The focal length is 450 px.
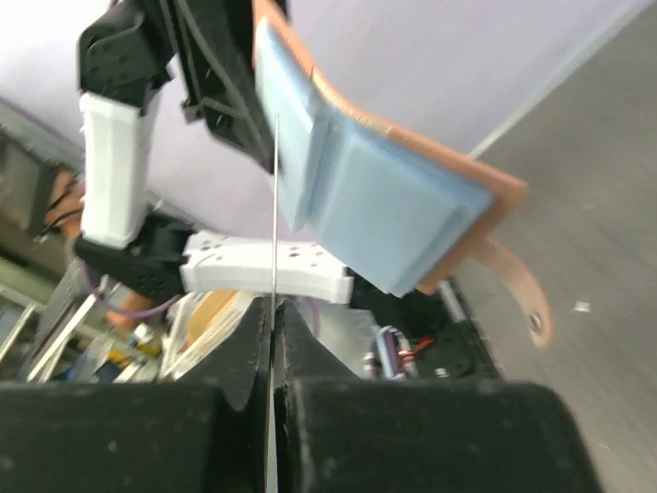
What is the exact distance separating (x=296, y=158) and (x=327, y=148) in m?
0.02

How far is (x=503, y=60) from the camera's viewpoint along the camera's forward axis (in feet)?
2.36

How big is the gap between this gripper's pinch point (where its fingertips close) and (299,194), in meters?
0.09

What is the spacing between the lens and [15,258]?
3649mm

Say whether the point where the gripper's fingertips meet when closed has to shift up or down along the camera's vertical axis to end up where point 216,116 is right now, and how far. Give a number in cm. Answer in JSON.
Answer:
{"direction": "up", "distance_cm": 10.1}

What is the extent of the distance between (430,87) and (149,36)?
515mm

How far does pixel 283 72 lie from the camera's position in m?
0.19

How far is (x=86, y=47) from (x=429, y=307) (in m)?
0.45

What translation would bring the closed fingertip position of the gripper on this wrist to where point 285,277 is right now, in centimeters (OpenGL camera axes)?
(-3.1, -1.6, -36.0)

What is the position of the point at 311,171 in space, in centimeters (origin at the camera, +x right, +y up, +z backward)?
(-0.8, 3.4, -20.4)

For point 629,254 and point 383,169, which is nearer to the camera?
point 383,169

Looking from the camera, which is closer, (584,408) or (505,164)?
(584,408)

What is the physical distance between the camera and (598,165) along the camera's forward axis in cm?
52.1

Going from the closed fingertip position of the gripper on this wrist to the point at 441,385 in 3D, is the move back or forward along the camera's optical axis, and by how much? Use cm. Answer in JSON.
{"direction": "back", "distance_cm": 11.3}

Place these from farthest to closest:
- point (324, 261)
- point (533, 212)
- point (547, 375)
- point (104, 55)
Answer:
1. point (533, 212)
2. point (324, 261)
3. point (547, 375)
4. point (104, 55)

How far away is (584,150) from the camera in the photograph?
0.55m

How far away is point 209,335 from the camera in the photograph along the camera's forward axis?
93.8cm

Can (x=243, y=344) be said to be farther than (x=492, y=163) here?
No

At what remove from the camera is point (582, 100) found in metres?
0.59

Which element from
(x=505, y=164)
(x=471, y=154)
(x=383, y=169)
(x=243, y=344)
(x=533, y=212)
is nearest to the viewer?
(x=243, y=344)

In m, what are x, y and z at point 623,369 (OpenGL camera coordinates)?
(0.244, -0.102, -0.393)

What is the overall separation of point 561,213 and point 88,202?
1.684ft

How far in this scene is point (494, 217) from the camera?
18.1 centimetres

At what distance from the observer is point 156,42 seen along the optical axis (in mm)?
329

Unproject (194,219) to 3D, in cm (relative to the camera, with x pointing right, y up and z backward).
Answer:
(-25.5, 5.2, -82.2)

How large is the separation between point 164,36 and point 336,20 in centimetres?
39.1

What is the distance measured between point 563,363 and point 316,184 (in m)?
0.34
